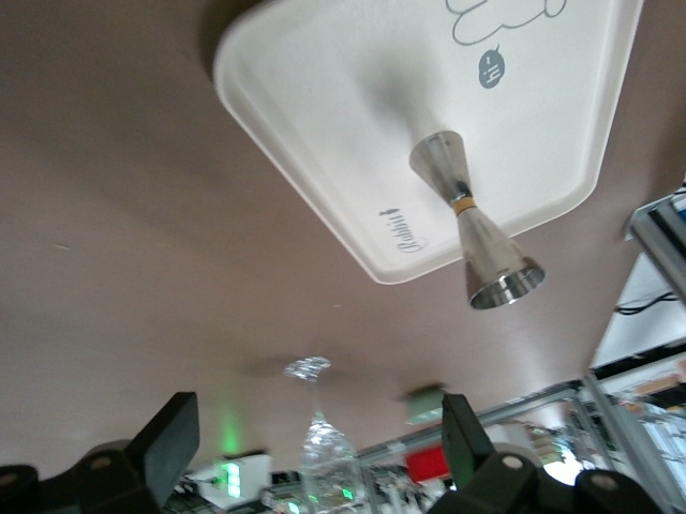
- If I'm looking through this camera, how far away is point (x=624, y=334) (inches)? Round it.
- 43 inches
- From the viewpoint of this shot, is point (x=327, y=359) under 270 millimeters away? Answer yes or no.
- no
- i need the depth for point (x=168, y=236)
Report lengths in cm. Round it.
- 30 centimeters
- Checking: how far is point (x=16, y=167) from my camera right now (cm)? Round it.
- 23 centimeters
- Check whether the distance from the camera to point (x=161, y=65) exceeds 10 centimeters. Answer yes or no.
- yes
